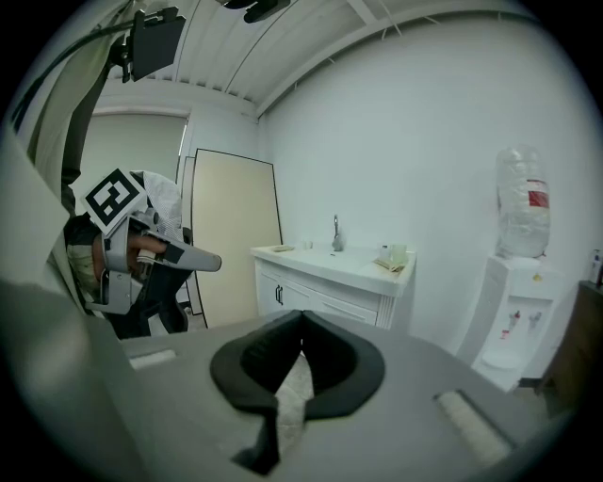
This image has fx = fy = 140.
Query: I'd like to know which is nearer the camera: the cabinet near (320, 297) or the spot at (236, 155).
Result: the cabinet near (320, 297)
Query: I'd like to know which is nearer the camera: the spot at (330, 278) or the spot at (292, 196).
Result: the spot at (330, 278)
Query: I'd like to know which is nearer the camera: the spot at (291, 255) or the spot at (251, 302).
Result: the spot at (291, 255)
